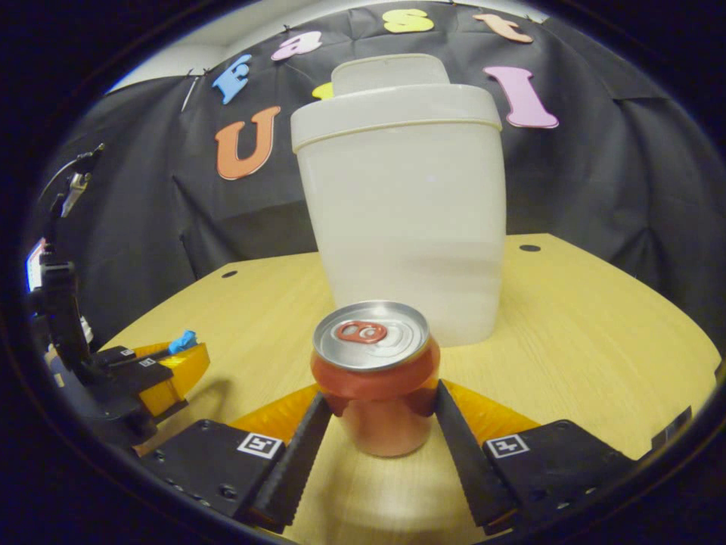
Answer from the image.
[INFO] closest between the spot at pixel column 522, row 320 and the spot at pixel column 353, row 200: the spot at pixel column 353, row 200
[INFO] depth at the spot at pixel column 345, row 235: 0.214 metres
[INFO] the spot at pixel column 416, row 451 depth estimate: 0.128 metres
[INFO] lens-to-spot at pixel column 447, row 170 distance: 0.169 metres
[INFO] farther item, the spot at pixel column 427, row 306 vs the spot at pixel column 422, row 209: the spot at pixel column 427, row 306
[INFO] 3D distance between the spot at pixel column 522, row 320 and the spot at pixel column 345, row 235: 0.245 metres
